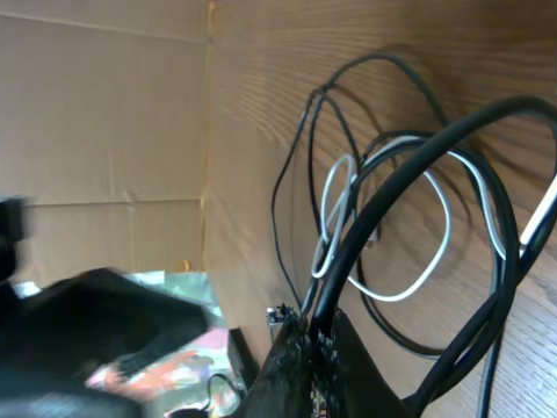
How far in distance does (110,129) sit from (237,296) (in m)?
0.474

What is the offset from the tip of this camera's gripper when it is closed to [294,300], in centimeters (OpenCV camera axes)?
(1.3, 8.0, 37.8)

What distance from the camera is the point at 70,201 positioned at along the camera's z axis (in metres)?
0.902

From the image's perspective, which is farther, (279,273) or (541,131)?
(279,273)

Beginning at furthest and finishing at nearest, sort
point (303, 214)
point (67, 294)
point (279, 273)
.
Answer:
1. point (279, 273)
2. point (303, 214)
3. point (67, 294)

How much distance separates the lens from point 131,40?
0.820m

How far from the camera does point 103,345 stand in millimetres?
214

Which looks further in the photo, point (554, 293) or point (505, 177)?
point (505, 177)

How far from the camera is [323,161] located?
0.386m

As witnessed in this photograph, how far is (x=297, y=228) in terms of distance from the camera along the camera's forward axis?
455 millimetres

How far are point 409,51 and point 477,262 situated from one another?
0.500 feet

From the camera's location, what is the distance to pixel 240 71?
2.123ft

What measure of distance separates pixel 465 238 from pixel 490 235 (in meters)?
0.020

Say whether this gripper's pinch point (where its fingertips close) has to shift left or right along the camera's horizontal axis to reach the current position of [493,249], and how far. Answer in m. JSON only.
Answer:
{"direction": "right", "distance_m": 0.113}

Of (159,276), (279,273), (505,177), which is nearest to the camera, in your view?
(505,177)

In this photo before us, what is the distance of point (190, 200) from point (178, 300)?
0.801 metres

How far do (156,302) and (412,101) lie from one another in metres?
0.209

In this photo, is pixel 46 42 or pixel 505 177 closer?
pixel 505 177

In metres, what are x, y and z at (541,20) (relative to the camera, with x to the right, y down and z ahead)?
(0.127, -0.091, 0.170)

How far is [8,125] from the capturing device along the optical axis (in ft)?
2.658

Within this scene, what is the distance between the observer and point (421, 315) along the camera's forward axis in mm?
258

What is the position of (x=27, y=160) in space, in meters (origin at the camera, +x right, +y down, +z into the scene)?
(-0.535, -0.103, 0.845)

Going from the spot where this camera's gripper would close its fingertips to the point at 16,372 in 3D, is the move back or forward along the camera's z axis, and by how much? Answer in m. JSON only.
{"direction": "forward", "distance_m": 0.080}

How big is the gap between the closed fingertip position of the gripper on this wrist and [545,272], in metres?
0.147

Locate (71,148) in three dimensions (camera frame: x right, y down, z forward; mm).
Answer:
(-452, -134, 860)

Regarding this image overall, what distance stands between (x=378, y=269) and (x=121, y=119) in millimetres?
755

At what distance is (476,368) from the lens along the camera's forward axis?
21.6 centimetres
